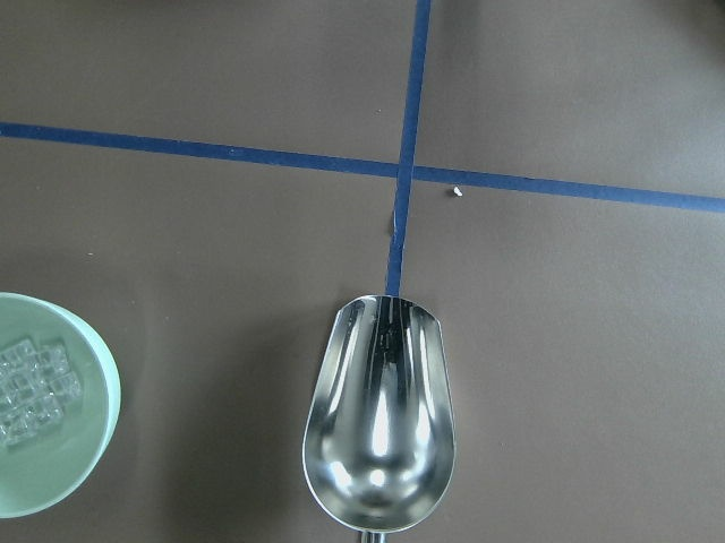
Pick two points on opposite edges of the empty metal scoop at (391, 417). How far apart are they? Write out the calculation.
Physical span ≈ 9.9 cm
Opposite edges: (313, 399), (453, 431)
Span in the image = √((453 - 313)² + (431 - 399)²) = 144 px
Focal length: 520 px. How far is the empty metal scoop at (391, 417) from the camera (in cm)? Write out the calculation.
Depth = focal length · physical span / span in the image = 520 · 9.9 / 144 = 35.8 cm
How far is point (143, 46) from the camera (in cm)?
37.4
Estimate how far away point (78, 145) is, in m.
0.373
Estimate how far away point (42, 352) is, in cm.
36.4
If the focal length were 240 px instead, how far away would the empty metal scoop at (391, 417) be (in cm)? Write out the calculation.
Depth = focal length · physical span / span in the image = 240 · 9.9 / 144 = 16.5 cm
